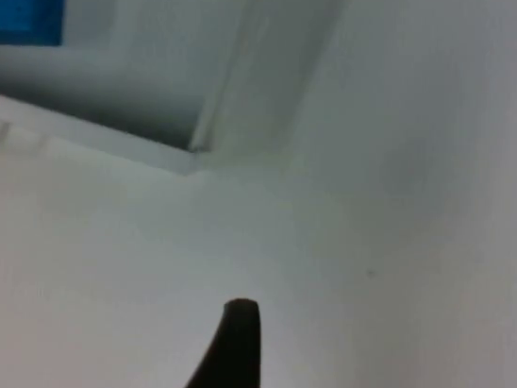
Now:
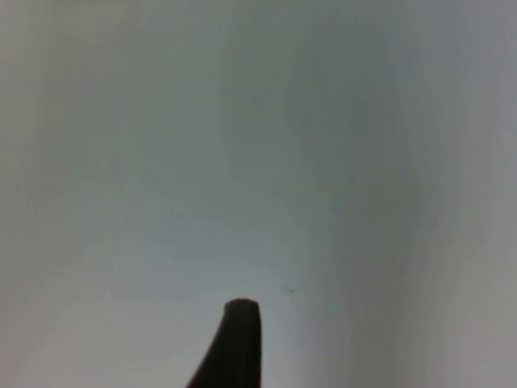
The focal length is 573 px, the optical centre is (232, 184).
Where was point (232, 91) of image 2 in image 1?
[334, 61]
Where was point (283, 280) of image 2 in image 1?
[358, 261]
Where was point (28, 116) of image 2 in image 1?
[119, 54]
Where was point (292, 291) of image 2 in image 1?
[365, 273]
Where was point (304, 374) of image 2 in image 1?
[365, 356]
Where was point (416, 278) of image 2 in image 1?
[491, 278]
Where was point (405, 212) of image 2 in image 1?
[490, 212]
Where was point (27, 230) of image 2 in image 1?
[104, 172]
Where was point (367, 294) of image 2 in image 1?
[440, 286]
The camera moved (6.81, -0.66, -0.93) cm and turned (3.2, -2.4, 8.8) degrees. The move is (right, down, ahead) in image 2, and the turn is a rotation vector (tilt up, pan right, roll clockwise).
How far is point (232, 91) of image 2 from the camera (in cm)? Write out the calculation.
Match in image 1: (334, 61)
Lens distortion: small
With the camera's turn undone = (334, 61) rotated by (-3.2, 2.4, -8.8) degrees = (340, 77)
Shift in x = 340 - 232 = 108 px
Pixels from centre = 340 - 232 = 108 px
Depth = (focal length × move right - pixels from centre × move ahead) / shift = (573 × 6.81 - 108 × (-0.93)) / 108 = (3902.13 - (-100.44)) / 108 = 4002.57 / 108 = 37.1 cm
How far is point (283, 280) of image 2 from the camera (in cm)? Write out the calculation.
Match in image 1: (358, 261)
Lens distortion: small
With the camera's turn undone = (358, 261) rotated by (-3.2, 2.4, -8.8) degrees = (397, 272)
Shift in x = 397 - 283 = 114 px
Pixels from centre = 397 - 232 = 165 px
Depth = (focal length × move right - pixels from centre × move ahead) / shift = (573 × 6.81 - 165 × (-0.93)) / 114 = (3902.13 - (-153.45)) / 114 = 4055.58 / 114 = 35.6 cm
